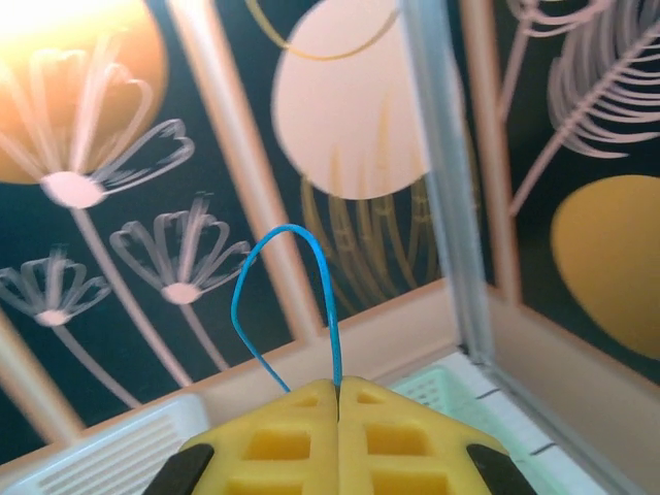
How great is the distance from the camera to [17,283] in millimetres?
462

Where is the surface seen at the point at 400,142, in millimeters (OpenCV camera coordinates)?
(95, -146, 547)

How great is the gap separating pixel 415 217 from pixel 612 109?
0.961ft

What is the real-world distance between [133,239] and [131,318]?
0.343 feet

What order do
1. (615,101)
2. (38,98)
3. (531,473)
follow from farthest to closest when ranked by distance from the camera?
(38,98) → (531,473) → (615,101)

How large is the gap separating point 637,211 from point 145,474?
644 mm

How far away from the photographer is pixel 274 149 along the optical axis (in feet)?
1.640

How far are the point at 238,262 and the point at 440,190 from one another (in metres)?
0.297

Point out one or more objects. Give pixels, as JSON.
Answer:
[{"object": "glossy blue cable", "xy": [292, 227]}]

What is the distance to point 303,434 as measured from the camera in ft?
0.230

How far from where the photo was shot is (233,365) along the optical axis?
0.580 m

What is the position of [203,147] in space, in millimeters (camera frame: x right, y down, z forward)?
(-147, -121, 475)

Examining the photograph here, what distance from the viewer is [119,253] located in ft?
1.592

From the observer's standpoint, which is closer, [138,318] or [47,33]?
[47,33]

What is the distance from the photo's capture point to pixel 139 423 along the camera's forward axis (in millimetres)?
543

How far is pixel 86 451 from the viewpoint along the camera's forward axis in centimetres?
52.3

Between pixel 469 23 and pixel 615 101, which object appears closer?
pixel 615 101

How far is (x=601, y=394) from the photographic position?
0.447 meters
